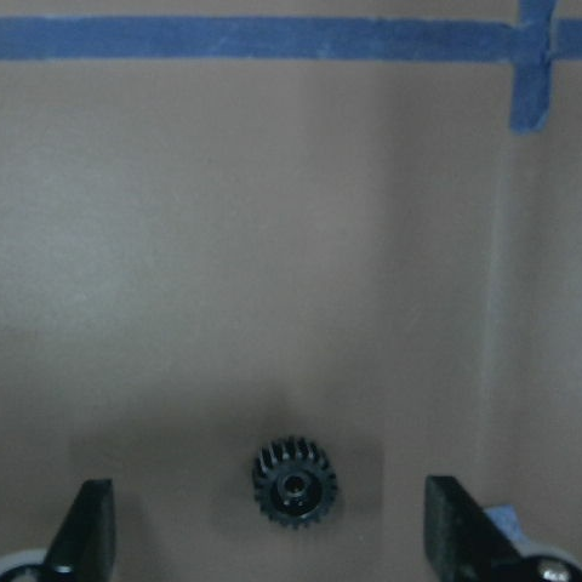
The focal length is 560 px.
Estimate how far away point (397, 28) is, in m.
0.138
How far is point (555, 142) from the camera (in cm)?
14.3
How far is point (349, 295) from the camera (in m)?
0.148
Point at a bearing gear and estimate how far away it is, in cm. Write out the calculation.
Location: (294, 475)
Endpoints: (284, 439), (303, 524)
Size in the image = sqrt((303 - 284)^2 + (524 - 439)^2) = 87 px
Real size: about 2.3 cm
Distance from the camera = focal length * real size / size in the image = 560 * 2.3 / 87 = 14.8 cm
